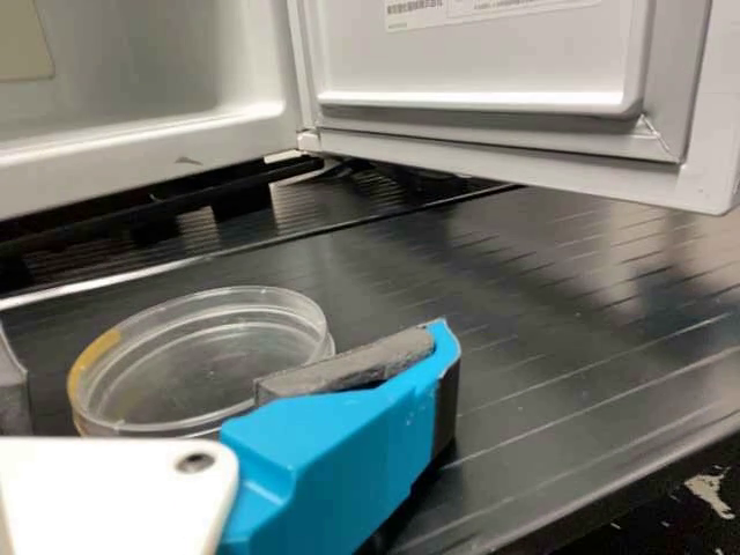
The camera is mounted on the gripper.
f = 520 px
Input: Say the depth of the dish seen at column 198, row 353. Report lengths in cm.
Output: The depth is 22.4 cm.
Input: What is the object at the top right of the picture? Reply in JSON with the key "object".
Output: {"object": "open white door"}
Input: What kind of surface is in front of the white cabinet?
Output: It is a dark, shiny surface with long ridges or grooves running across it.
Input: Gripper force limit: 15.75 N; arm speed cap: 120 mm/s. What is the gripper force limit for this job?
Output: 15.75 N
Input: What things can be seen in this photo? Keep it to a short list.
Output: clear round dish, blue gripper finger with grey pad, white cabinet with open door, black ridged surface
